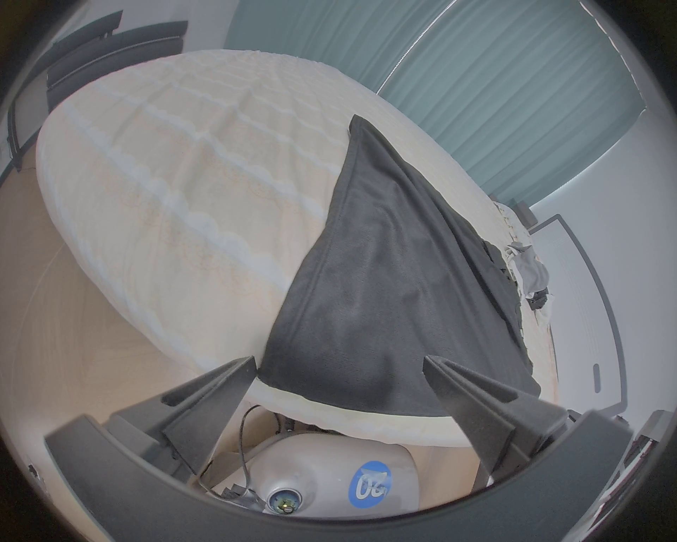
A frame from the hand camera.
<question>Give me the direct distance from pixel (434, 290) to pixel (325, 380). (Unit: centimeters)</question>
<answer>I get 15.3 cm.</answer>
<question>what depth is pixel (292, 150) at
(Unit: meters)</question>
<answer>Around 0.186 m.</answer>
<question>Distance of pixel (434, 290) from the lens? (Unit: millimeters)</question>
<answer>The depth is 193 mm.</answer>
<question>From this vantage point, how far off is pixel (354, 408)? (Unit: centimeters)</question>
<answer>Approximately 11.4 cm.</answer>
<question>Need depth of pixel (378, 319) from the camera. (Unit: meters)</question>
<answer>The depth is 0.141 m.</answer>
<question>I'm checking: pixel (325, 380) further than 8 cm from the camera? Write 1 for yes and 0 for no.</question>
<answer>1</answer>
